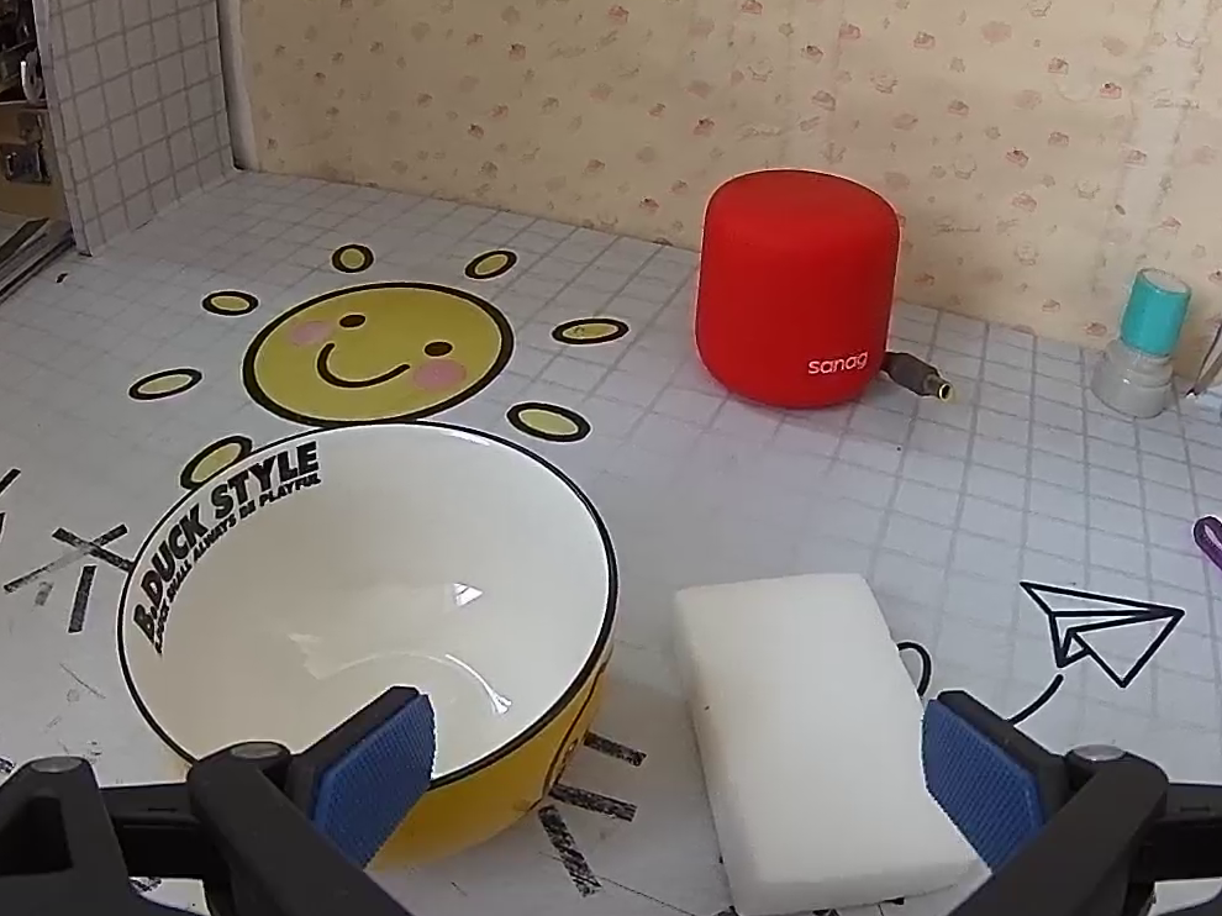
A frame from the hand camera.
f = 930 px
(1) Suppose the image is mirrored across its vertical midline. Is the red cylindrical speaker then left or right of centre?
Solution: left
(2) If you ran np.flipud on the photo, which side would the yellow bowl at 342,566 appear on, left or right?
Solution: left
